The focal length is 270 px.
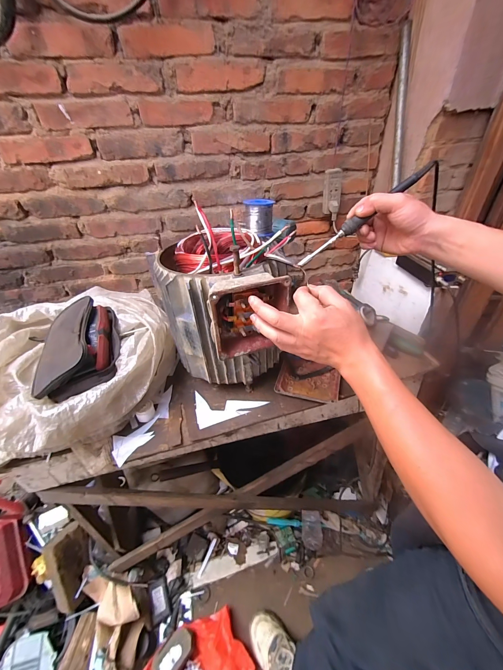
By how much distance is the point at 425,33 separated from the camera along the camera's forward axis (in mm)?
663

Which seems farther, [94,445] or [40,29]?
[40,29]

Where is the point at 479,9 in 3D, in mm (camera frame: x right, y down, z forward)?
(504, -719, 590)

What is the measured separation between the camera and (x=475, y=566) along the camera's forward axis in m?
0.230

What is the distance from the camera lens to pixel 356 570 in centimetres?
95.1

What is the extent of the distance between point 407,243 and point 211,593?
3.941 ft

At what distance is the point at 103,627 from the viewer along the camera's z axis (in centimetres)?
75.7

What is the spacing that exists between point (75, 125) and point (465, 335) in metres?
1.411

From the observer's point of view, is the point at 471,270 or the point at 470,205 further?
the point at 470,205

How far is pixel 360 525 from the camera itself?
40.79 inches

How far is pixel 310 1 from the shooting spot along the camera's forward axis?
65.8cm

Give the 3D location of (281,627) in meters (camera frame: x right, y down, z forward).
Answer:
(0.092, 0.891, 0.812)

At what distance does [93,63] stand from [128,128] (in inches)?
5.15

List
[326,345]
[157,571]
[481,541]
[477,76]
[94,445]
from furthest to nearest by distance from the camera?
1. [157,571]
2. [477,76]
3. [94,445]
4. [326,345]
5. [481,541]

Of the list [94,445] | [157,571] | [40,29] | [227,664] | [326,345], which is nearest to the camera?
[326,345]

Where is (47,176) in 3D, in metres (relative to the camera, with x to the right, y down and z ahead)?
(-0.568, -0.440, 0.743)

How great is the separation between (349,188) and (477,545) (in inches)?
39.60

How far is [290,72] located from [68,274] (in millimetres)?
902

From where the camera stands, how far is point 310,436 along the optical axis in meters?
0.976

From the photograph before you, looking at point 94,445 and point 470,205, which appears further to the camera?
point 470,205

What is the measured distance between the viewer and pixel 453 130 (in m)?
0.735

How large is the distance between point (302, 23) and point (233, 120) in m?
0.266

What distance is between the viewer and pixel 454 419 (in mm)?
1097
